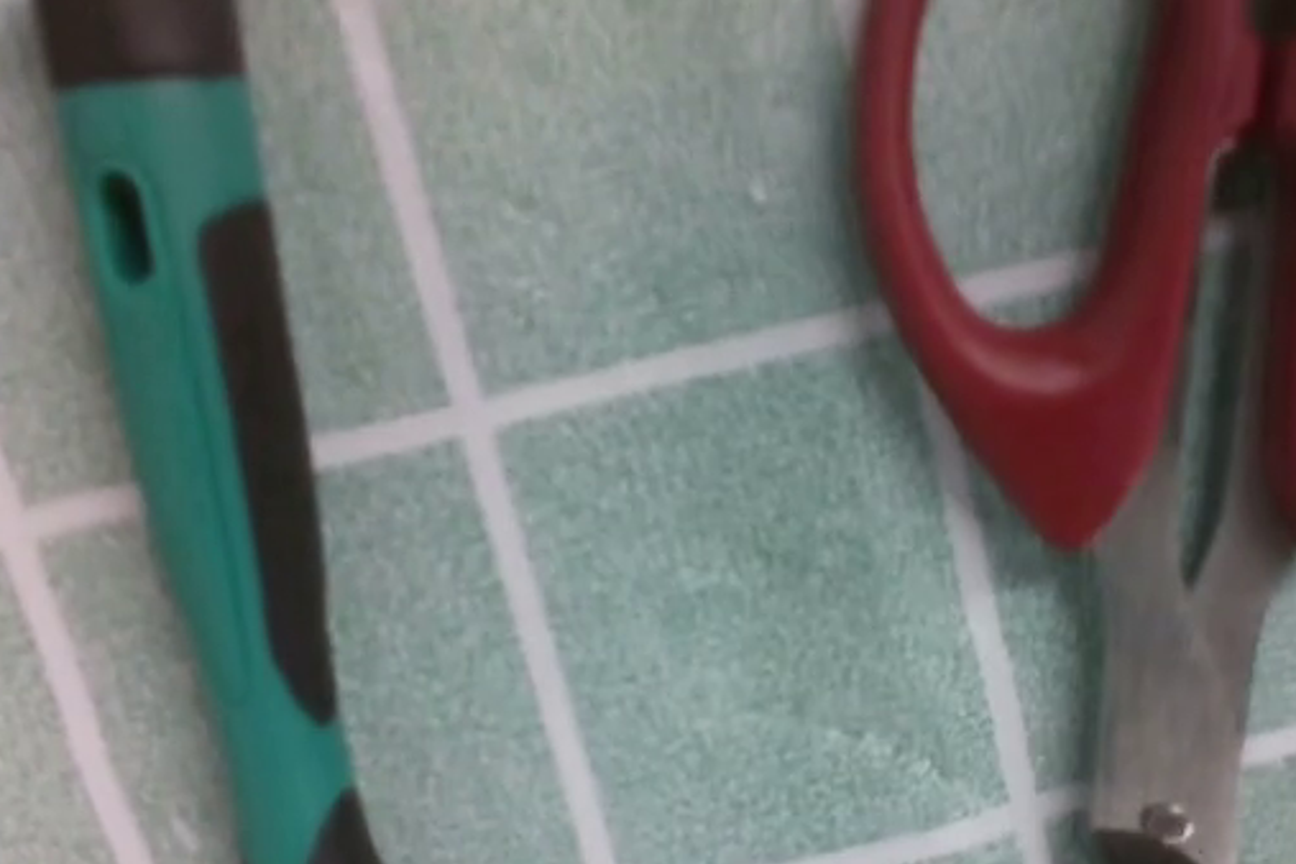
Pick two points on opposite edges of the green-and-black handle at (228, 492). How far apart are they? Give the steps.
Actual span ≈ 1.5 cm
Opposite edges: (145, 507), (313, 478)
Span in pixels = √((313 - 145)² + (507 - 478)²) = 170 px
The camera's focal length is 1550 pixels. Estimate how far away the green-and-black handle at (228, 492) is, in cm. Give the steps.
Distance from the camera = focal length · actual span / span in pixels = 1550 · 1.5 / 170 = 13.7 cm
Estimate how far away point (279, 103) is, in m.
0.143
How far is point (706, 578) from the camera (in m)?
0.154
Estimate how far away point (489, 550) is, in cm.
15.3
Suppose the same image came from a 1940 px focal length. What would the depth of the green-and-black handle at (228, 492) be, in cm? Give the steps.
Distance from the camera = focal length · actual span / span in pixels = 1940 · 1.5 / 170 = 17.1 cm
